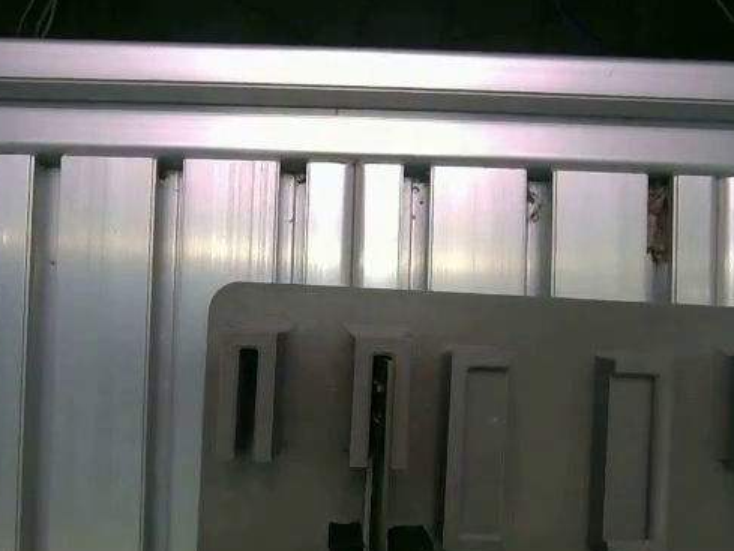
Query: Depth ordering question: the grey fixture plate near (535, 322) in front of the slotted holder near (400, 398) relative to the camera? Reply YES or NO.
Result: NO
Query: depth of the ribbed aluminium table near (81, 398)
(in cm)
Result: Approximately 18.2 centimeters
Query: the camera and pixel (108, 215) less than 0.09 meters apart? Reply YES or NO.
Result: NO
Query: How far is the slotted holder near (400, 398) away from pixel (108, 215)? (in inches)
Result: Approximately 4.3 inches
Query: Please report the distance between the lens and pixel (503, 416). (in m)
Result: Approximately 0.173 meters
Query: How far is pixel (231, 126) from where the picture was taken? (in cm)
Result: Approximately 19.3 centimeters
